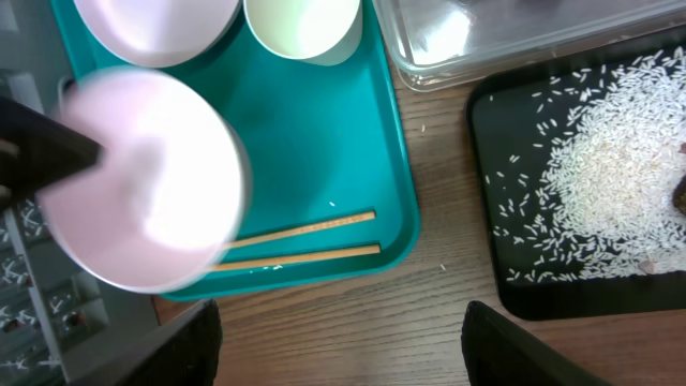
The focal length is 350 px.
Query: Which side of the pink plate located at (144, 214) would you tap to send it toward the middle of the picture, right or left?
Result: left
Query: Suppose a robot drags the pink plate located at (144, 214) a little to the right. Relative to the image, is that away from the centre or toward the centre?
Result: toward the centre
